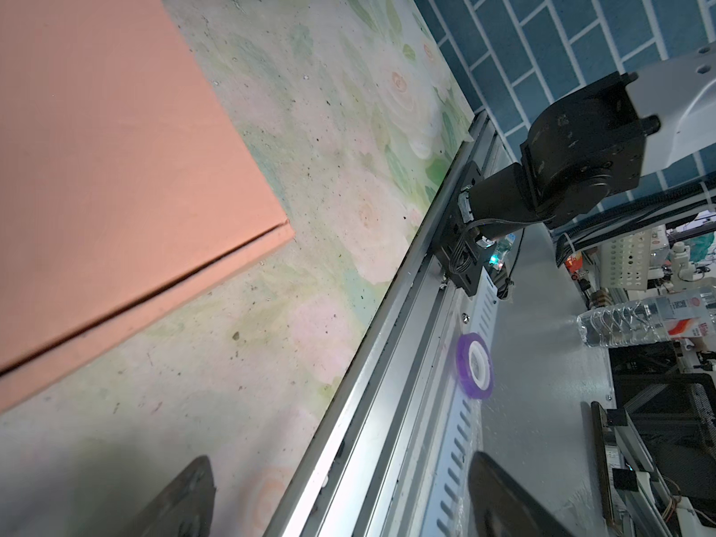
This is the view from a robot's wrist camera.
Please tell me the depth of the surface at (611, 292) as seen from the camera. Give it in mm.
Answer:
859
I'd like to know the distance between the surface at (371, 19) and the surface at (375, 55). Give it in mm.
Answer:
54
Now find how far the surface at (611, 292) is from the surface at (63, 261). Give it in mm.
Answer:
1094
How far back from the lens is the surface at (375, 55) in mm?
Answer:
348
